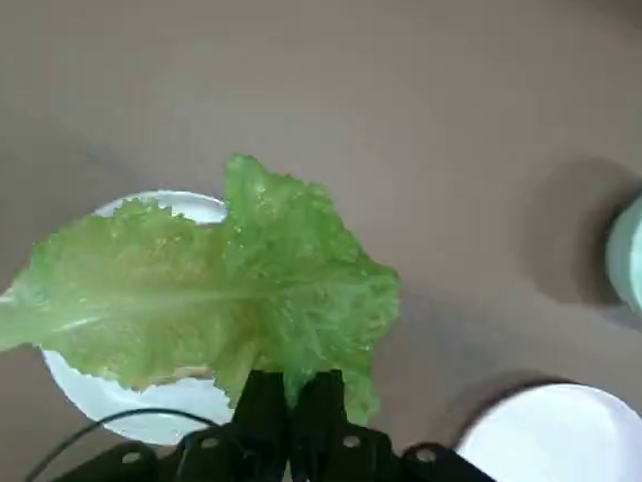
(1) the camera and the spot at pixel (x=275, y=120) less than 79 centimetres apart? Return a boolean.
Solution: true
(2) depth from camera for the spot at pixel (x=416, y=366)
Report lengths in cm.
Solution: approximately 34.6 centimetres
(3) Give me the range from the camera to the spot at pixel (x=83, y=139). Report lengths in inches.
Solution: approximately 12.2 inches
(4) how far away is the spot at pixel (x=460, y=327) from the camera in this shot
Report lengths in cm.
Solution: approximately 34.7 centimetres
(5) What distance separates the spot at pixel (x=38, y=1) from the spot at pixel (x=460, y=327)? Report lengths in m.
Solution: approximately 0.387 metres
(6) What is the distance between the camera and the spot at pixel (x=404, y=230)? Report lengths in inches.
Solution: approximately 13.3 inches
